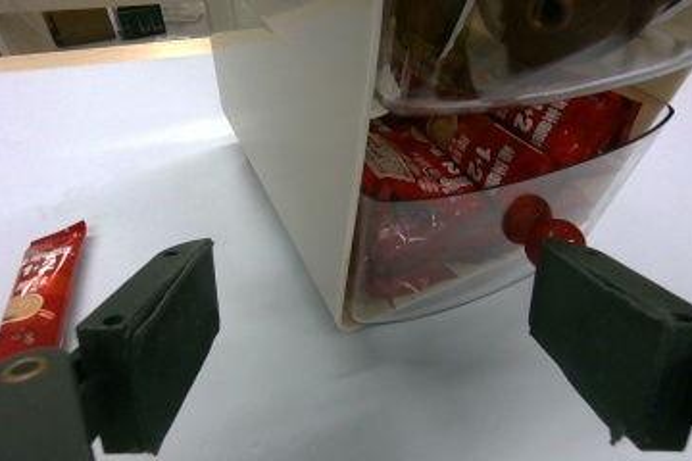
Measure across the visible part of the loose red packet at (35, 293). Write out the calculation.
Actual size: about 2.3 cm
Edges: (14, 286), (69, 306)
Size in the image = sqrt((69 - 14)^2 + (306 - 286)^2) = 59 px
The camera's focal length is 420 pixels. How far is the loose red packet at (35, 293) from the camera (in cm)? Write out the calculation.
Distance from the camera = focal length * actual size / size in the image = 420 * 2.3 / 59 = 16.4 cm
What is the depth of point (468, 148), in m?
0.15
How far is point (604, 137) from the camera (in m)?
0.15
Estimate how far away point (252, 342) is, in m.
0.16
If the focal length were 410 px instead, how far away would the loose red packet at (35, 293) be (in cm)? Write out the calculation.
Distance from the camera = focal length * actual size / size in the image = 410 * 2.3 / 59 = 16.0 cm
